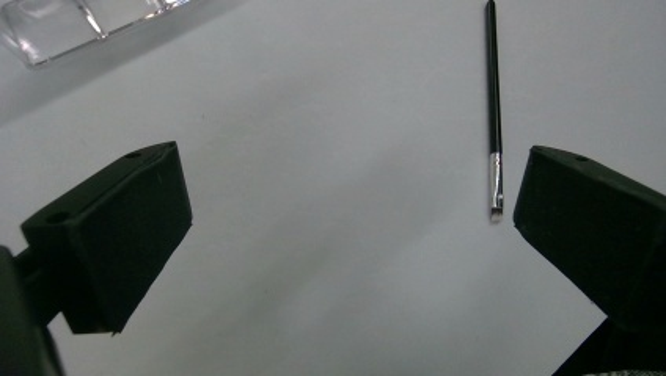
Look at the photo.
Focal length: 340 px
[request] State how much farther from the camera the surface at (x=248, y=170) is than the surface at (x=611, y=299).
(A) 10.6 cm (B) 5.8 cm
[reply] (A)
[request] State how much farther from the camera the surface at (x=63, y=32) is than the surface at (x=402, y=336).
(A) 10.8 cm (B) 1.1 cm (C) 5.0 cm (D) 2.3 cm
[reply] (C)
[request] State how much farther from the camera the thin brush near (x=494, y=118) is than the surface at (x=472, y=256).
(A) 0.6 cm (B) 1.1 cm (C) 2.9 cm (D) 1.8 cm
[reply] (C)
